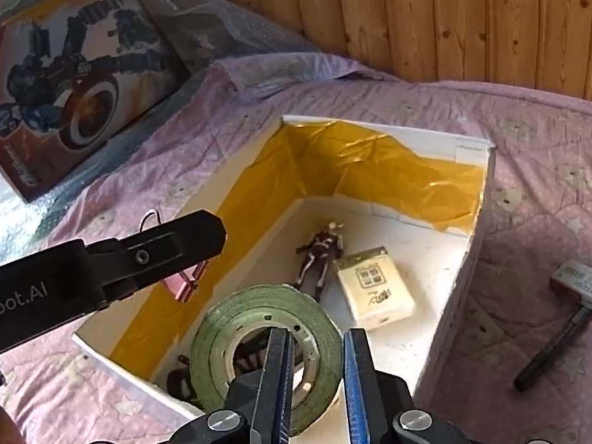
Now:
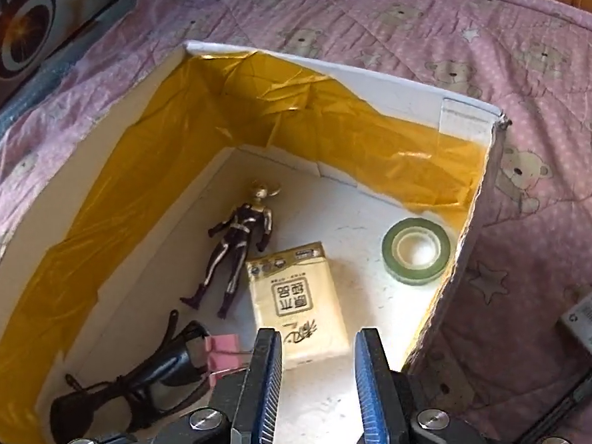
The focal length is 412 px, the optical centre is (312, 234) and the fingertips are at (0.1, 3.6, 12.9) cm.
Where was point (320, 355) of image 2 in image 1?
[395, 311]
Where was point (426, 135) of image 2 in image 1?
[448, 167]
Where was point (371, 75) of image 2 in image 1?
[412, 130]
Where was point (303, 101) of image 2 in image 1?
[366, 154]
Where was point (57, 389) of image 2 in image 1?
[172, 364]
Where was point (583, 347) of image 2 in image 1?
[570, 289]
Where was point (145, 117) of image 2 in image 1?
[247, 170]
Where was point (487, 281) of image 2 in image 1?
[496, 265]
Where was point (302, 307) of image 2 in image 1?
[379, 282]
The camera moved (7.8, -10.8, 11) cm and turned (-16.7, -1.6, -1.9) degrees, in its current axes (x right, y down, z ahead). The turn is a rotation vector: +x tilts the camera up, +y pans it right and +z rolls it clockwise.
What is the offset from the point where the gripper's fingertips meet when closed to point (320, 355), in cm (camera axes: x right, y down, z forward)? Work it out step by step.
Match in image 1: (395, 311)
Lens distortion: small
Corrected for the turn = (395, 311) rotated by (16.7, 1.6, 1.9) degrees = (405, 193)
Disparity in y = 193 - 355 = -162 px
Pixels from centre = 193 - 234 = -41 px
Depth = (focal length * move down - pixels from centre * move ahead) / disparity = (412 * (-10.8) - (-41) * 11) / (-162) = (-4449.6 - (-451)) / (-162) = -3998.6 / (-162) = 24.7 cm
Right of the camera = (x - centre x) * depth / focal length = (320 - 312) * 24.7 / 412 = 0.5 cm
Down from the camera = (y - centre y) * depth / focal length = (355 - 234) * 24.7 / 412 = 7.3 cm
Offset = (right, down, depth) - fingertips = (0.5, 7.3, 24.7) - (0.1, 3.6, 12.9) = (0.4, 3.7, 11.8) cm
Between the fingers? no
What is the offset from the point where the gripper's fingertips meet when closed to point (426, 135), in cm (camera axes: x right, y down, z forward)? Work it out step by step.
Match in image 1: (448, 167)
Lens distortion: small
Corrected for the turn = (448, 167) rotated by (16.7, 1.6, 1.9) degrees = (479, 38)
Disparity in y = 38 - 135 = -97 px
Pixels from centre = 38 - 234 = -196 px
Depth = (focal length * move down - pixels from centre * move ahead) / disparity = (412 * (-10.8) - (-196) * 11) / (-97) = (-4449.6 - (-2156)) / (-97) = -2293.6 / (-97) = 23.6 cm
Right of the camera ≈ 6.8 cm
Down from the camera ≈ -6.0 cm
Offset = (right, down, depth) - fingertips = (6.8, -6.0, 23.6) - (0.1, 3.6, 12.9) = (6.7, -9.6, 10.7) cm
Between the fingers? no
